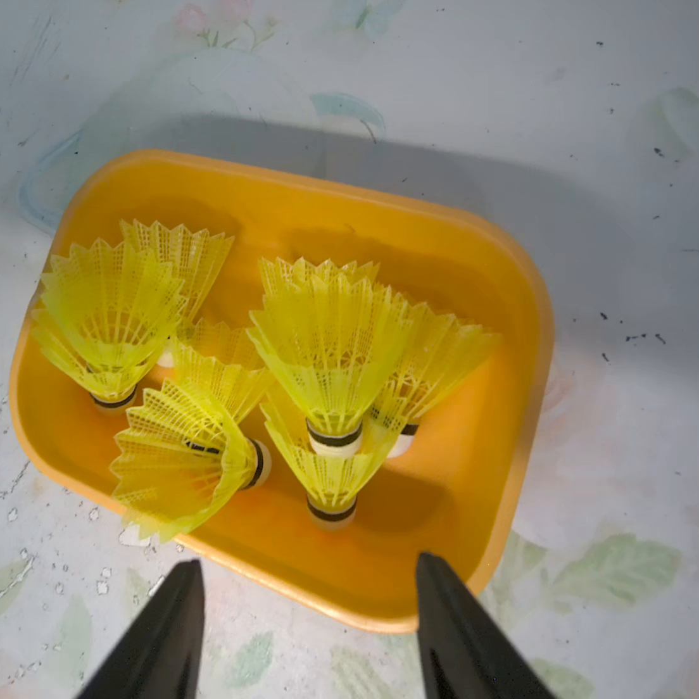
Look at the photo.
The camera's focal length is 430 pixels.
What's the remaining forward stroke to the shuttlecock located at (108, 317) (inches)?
The shuttlecock located at (108, 317): 5.4in.
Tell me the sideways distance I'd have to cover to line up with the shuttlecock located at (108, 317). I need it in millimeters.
I'd say 99mm left.
